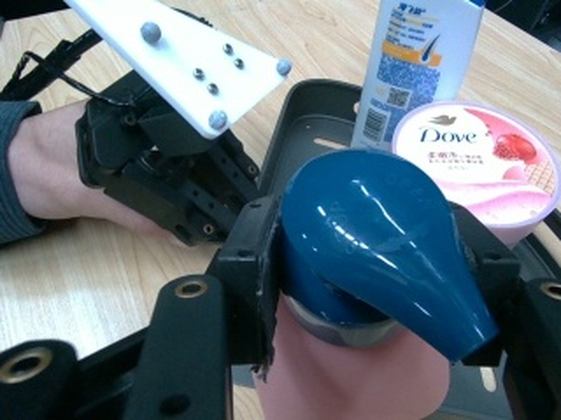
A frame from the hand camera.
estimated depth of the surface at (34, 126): 8.4 in
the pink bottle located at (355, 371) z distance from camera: 3.8 in
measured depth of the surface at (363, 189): 3.2 in
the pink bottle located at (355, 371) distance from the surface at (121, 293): 7.1 in
